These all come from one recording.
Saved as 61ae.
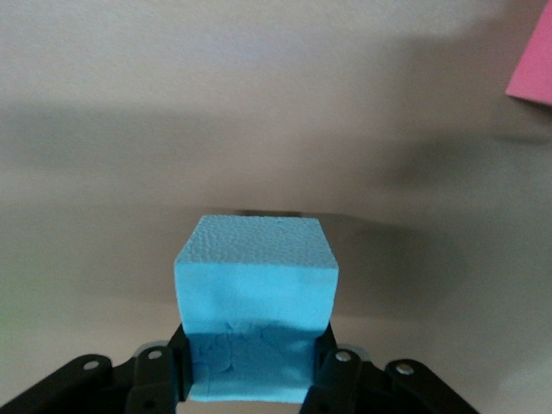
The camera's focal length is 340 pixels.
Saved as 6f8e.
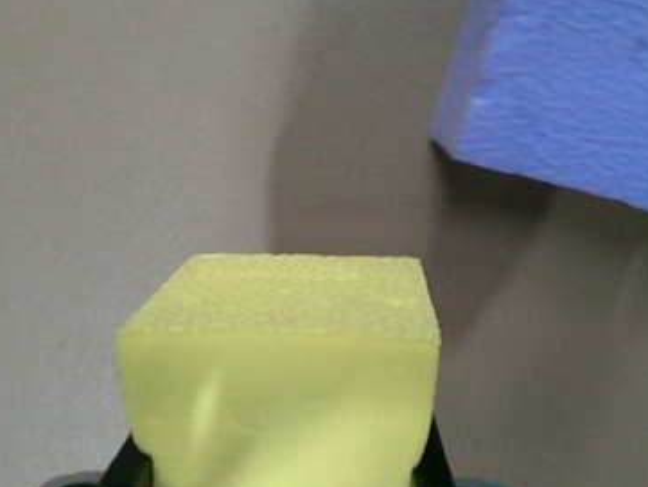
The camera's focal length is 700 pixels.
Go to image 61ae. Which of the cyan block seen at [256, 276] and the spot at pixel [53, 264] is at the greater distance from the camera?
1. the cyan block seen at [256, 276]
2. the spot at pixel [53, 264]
2
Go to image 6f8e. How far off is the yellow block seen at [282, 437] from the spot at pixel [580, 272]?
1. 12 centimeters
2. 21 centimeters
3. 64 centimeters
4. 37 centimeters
1
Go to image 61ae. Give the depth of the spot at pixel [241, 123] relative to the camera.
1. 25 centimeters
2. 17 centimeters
2
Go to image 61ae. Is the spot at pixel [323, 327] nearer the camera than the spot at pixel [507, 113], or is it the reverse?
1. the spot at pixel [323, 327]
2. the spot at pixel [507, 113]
1
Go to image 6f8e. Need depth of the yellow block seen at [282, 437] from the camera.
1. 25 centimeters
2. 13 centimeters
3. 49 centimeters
2
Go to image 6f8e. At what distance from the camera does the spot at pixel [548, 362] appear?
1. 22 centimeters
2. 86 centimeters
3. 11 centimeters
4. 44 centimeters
1
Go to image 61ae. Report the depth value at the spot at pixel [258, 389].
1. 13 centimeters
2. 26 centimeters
1
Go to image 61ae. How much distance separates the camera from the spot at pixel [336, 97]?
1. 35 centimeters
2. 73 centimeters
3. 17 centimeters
3
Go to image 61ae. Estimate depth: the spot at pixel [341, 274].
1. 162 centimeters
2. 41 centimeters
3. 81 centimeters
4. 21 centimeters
4
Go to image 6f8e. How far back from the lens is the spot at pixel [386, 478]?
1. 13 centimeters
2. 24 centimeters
1
